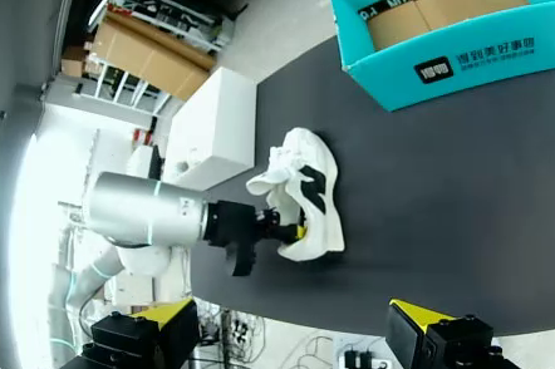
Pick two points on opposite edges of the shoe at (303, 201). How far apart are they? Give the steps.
Physical size ≈ 22.5 cm
Edges: (277, 148), (328, 250)
Size in pixels = √((328 - 277)² + (250 - 148)²) = 114 px
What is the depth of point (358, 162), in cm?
50.4
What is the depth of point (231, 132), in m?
0.693
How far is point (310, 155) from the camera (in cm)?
50.9
